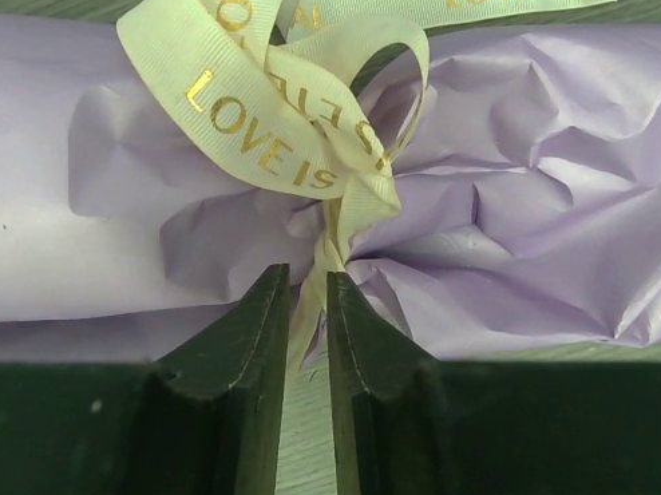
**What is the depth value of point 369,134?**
Close to 0.129m.

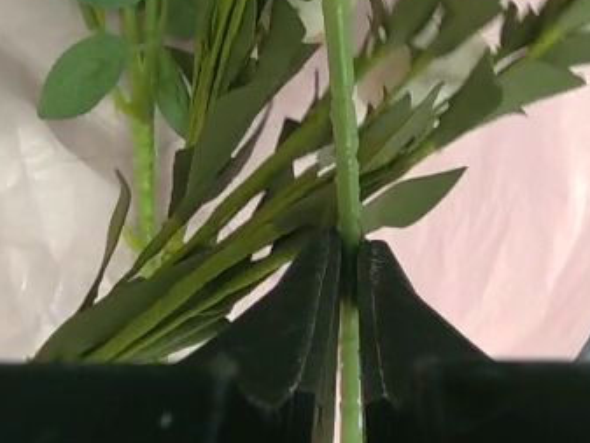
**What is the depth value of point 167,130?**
Close to 0.237m.

